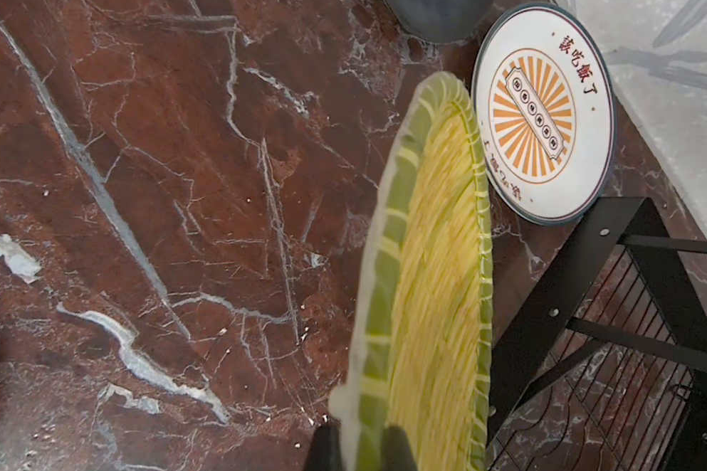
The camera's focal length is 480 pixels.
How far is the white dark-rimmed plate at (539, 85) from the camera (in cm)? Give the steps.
Physical size ≈ 20.0 cm
Edges: (522, 5), (569, 221)
Size in the image = √((569 − 522)² + (221 − 5)²) = 221 px
Depth = focal length × physical size / size in the image = 480 × 20.0 / 221 = 43.4 cm
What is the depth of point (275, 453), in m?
0.338
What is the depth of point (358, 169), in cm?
38.1
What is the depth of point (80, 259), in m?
0.284
